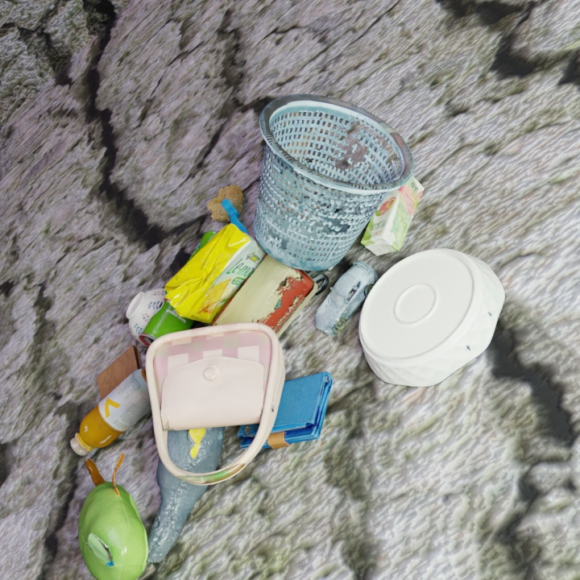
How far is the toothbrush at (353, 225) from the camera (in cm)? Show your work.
Edges: (374, 184), (318, 269)
Real span across the line of sight ≈ 16.3 cm
Span in the image = sqrt((374 - 318)^2 + (269 - 184)^2) = 102 px
Focal length ≈ 740 px
Distance from the camera = focal length * real span / span in the image = 740 * 16.3 / 102 = 118.3 cm
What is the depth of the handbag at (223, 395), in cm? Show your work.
Edges: (215, 325), (214, 483)
Real span across the line of sight ≈ 21.6 cm
Span in the image = sqrt((215 - 214)^2 + (483 - 325)^2) = 158 px
Distance from the camera = focal length * real span / span in the image = 740 * 21.6 / 158 = 101.2 cm
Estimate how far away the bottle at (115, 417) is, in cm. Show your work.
Edges: (72, 449), (147, 384)
Real span across the line of sight ≈ 17.0 cm
Span in the image = sqrt((147 - 72)^2 + (449 - 384)^2) = 99 px
Distance from the camera = focal length * real span / span in the image = 740 * 17.0 / 99 = 127.1 cm
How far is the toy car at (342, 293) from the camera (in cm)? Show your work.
Edges: (368, 264), (321, 331)
Real span across the line of sight ≈ 12.1 cm
Span in the image = sqrt((368 - 321)^2 + (331 - 264)^2) = 82 px
Distance from the camera = focal length * real span / span in the image = 740 * 12.1 / 82 = 109.2 cm
